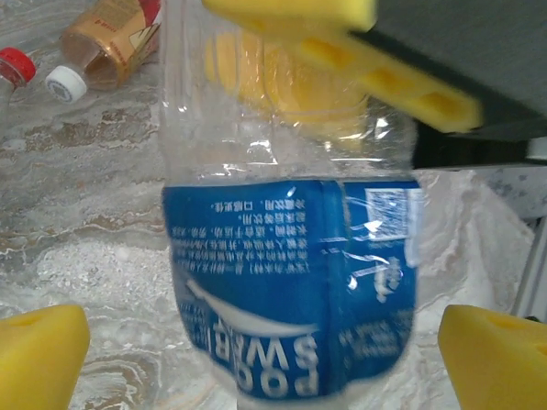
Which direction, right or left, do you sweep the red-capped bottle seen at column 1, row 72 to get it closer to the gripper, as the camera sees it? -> right
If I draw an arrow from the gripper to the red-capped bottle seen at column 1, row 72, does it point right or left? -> left
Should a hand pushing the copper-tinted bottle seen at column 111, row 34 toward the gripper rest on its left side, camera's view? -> yes
